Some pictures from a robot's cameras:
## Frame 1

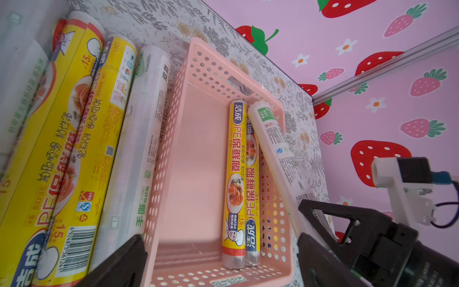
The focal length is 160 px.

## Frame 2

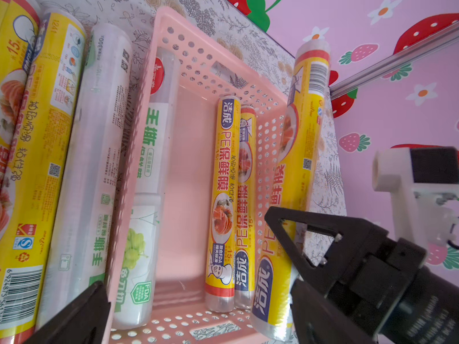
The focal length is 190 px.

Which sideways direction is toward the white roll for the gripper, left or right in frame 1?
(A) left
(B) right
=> A
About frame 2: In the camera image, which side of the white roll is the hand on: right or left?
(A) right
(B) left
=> A
